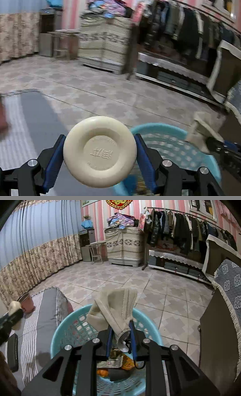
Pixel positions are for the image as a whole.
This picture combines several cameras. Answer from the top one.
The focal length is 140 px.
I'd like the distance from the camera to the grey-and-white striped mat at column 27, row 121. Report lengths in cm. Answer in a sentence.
The camera is 24.6 cm from the grey-and-white striped mat at column 27, row 121.
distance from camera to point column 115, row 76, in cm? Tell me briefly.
Approximately 196.1 cm.
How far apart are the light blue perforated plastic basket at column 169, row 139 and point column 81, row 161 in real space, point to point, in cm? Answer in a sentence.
I'd say 28.7 cm.
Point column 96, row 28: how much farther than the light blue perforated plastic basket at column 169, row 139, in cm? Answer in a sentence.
Depth difference is 144.2 cm.
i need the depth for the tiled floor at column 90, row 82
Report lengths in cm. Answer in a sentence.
I'd estimate 163.5 cm.
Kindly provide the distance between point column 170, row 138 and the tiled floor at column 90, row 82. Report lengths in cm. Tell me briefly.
About 143.8 cm apart.
